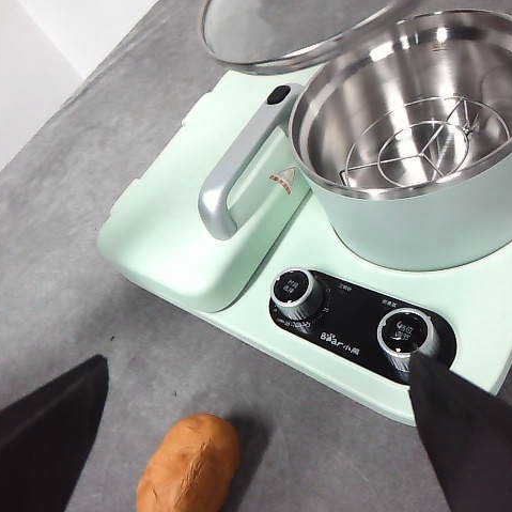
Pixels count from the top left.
Input: The knob seen at (297,290): left or right of the hand?
Output: Right.
Input: Give the horizontal offset in the image from the fingertips to the potato.
Output: Left 0.045 m.
Input: Would moving the gripper 0.28 m in its pointing direction leave it still before the knob seen at (297,290)?
Output: No.
Input: Forward gap along the approach axis between gripper tips and the potato?
Output: Roughly 0.145 m.
